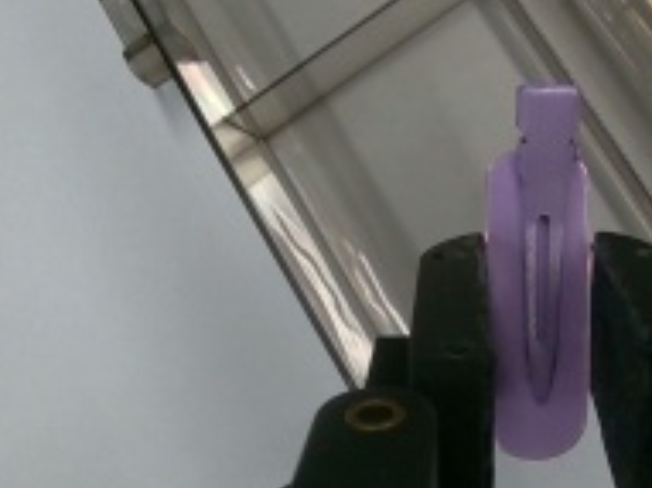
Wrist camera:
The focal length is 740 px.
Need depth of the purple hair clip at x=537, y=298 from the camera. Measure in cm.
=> 9.1 centimetres
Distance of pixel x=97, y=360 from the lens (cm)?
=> 18.8 centimetres
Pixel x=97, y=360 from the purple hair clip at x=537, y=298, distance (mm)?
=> 127 millimetres
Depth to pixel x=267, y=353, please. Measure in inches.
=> 6.8 inches
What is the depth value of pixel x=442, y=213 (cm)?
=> 16.3 centimetres
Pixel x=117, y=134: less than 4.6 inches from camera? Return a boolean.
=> False
